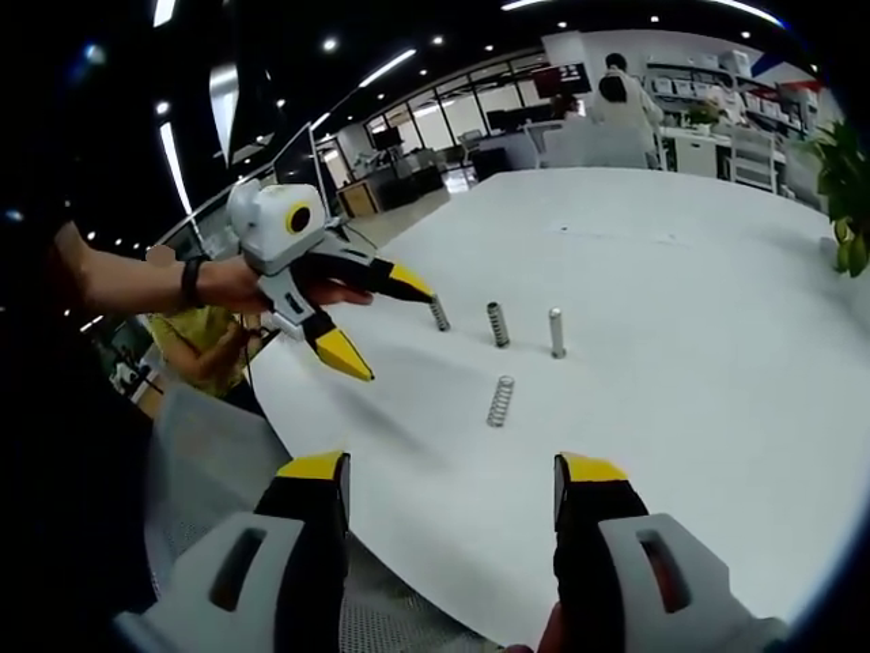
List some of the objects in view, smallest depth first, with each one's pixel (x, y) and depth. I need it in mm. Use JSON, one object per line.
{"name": "metal spring", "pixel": [502, 399], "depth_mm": 280}
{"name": "metal spring", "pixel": [494, 310], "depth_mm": 302}
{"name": "metal spring", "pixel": [435, 305], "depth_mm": 368}
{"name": "white chair", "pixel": [608, 146], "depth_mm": 885}
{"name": "white chair", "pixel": [568, 146], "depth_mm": 965}
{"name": "white chair", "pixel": [536, 132], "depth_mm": 1809}
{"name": "computer monitor", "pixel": [389, 138], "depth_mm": 4282}

